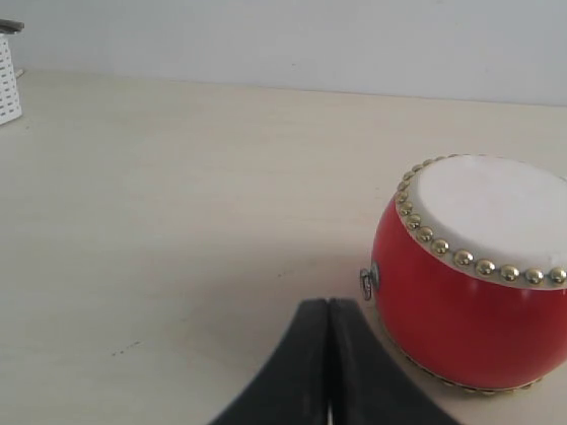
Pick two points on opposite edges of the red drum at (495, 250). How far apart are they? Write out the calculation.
True span ≈ 14.0 cm
Endpoints: (452, 381), (525, 163)
Span in the image = sqrt((525 - 452)^2 + (381 - 163)^2) = 230 px
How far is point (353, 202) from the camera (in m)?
0.463
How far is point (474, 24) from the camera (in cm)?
62.0
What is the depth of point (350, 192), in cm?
47.5
